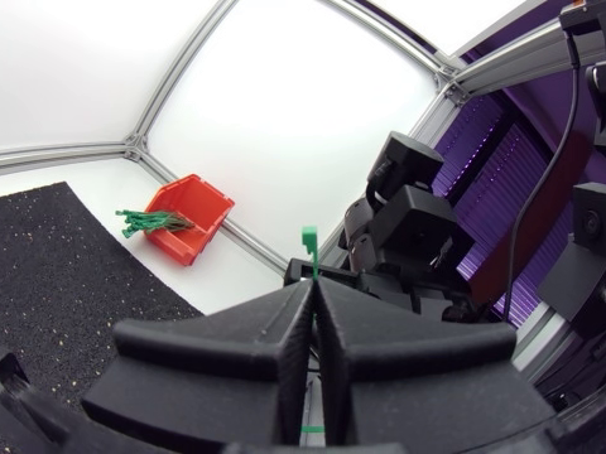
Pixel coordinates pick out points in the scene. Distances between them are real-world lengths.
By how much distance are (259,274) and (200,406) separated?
766 millimetres

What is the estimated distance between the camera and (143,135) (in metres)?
0.792

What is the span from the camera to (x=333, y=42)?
0.687 m

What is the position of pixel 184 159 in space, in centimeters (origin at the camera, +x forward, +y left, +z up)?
(82.8, 37.3, 20.6)

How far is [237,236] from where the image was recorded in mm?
846

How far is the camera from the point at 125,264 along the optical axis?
45.8 cm

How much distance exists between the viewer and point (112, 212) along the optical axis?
1.812 feet

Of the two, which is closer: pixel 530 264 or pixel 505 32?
pixel 505 32

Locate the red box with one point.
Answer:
(190,217)

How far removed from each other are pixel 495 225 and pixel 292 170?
7.995ft

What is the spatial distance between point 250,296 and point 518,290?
10.196 feet

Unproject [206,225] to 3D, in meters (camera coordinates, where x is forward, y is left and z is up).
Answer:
(0.753, 0.264, 0.003)

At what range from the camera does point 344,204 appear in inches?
32.16

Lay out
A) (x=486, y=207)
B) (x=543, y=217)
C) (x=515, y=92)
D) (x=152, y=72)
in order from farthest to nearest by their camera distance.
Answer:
(x=486, y=207) → (x=515, y=92) → (x=543, y=217) → (x=152, y=72)

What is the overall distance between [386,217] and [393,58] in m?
0.701

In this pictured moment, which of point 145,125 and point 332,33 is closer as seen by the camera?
point 332,33

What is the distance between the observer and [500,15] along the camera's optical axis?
12.59 inches

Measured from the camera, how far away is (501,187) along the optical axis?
87.83 inches
